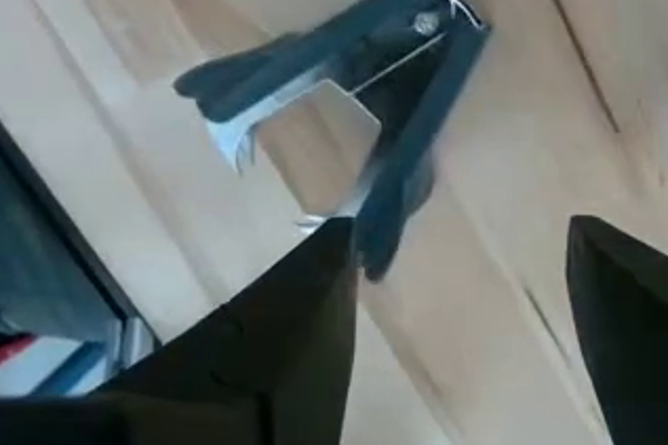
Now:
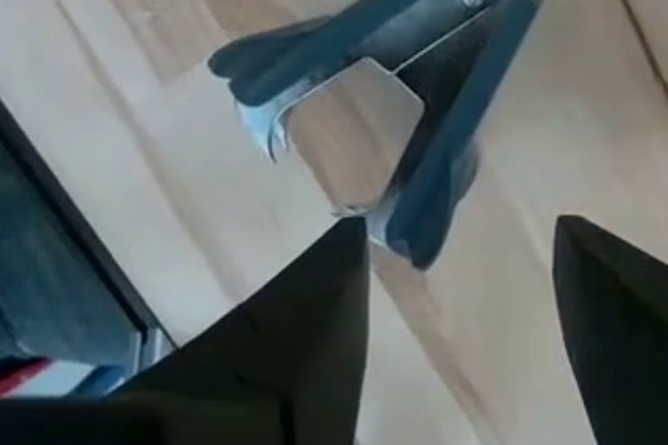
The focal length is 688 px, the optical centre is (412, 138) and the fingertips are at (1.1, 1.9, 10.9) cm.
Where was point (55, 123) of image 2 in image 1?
[34, 120]
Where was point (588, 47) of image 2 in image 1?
[536, 71]
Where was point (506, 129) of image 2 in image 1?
[460, 147]
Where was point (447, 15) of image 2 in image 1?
[402, 42]
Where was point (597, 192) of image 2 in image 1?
[548, 206]
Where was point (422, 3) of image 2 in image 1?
[379, 30]
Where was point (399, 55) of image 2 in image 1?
[357, 78]
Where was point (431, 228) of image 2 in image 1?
[387, 237]
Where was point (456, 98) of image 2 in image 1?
[410, 118]
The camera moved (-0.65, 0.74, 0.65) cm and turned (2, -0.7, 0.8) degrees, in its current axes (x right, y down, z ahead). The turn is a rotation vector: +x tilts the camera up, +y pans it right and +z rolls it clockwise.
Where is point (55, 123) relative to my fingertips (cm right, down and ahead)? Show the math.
Same point in image 1: (34, 120)
Lens distortion: small
Without the rotation = (34, 120) rotated by (-2, 0.7, -0.8) degrees = (45, 149)
Parallax in y = 149 - 123 = 26 px
Pixels from centre = 149 - 138 = 11 px
Depth = (focal length · move down - pixels from centre · move ahead) / parallax = (688 · 0.74 - 11 · 0.65) / 26 = (509.12 - 7.15) / 26 = 501.97 / 26 = 19.3 cm
Right of the camera = (x - centre x) · depth / focal length = (55 - 412) · 19.3 / 688 = -10.0 cm
Down from the camera = (y - centre y) · depth / focal length = (123 - 138) · 19.3 / 688 = -0.4 cm
Offset = (right, down, depth) - fingertips = (-10.0, -0.4, 19.3) - (1.1, 1.9, 10.9) = (-11.1, -2.3, 8.4) cm
Would closing now pinch that exact spot? no
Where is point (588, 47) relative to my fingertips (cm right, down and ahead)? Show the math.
Same point in image 1: (536, 71)
Lens distortion: small
Without the rotation = (536, 71) rotated by (-2, 0.7, -0.8) degrees = (544, 93)
Parallax in y = 93 - 47 = 46 px
Pixels from centre = 93 - 138 = -45 px
Depth = (focal length · move down - pixels from centre · move ahead) / parallax = (688 · 0.74 - (-45) · 0.65) / 46 = (509.12 - (-29.25)) / 46 = 538.37 / 46 = 11.7 cm
Right of the camera = (x - centre x) · depth / focal length = (588 - 412) · 11.7 / 688 = 3.0 cm
Down from the camera = (y - centre y) · depth / focal length = (47 - 138) · 11.7 / 688 = -1.5 cm
Offset = (right, down, depth) - fingertips = (3.0, -1.5, 11.7) - (1.1, 1.9, 10.9) = (1.9, -3.4, 0.8) cm
Would closing now pinch that exact spot? no
